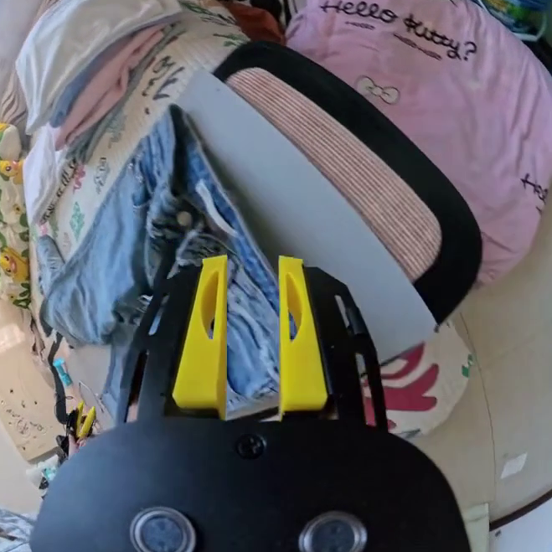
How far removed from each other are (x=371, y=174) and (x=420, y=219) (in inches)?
2.40

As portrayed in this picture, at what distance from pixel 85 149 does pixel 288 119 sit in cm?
44.3

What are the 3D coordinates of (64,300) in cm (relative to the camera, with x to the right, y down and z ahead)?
(-53.7, 7.0, 44.5)

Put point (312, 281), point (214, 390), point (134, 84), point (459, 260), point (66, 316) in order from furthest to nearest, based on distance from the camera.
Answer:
point (66, 316) > point (134, 84) > point (459, 260) > point (312, 281) > point (214, 390)

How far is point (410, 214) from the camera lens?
0.192 meters

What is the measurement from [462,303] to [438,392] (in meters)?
0.100

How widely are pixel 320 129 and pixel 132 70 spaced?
1.176 feet

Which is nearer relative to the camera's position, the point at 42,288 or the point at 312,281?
the point at 312,281

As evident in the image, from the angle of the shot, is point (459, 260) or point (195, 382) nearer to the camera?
point (195, 382)

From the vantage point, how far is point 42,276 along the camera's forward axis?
48.5 centimetres

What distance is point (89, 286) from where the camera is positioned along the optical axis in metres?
0.437

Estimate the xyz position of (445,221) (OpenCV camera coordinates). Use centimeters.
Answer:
(15.9, -4.8, 18.6)

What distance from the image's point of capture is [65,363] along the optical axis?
2.598 feet

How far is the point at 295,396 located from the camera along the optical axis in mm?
63

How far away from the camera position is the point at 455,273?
0.186 metres

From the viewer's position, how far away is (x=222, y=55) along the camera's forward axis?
0.216m

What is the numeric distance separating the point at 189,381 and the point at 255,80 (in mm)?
292

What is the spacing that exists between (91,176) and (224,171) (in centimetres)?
36.1

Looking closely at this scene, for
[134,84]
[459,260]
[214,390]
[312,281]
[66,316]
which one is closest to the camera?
[214,390]

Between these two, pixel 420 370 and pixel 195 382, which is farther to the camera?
pixel 420 370

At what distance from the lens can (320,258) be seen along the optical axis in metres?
0.214

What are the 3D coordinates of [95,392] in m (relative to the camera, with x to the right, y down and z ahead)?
(-0.655, 0.446, 0.650)

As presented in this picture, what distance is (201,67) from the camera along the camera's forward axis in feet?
0.741
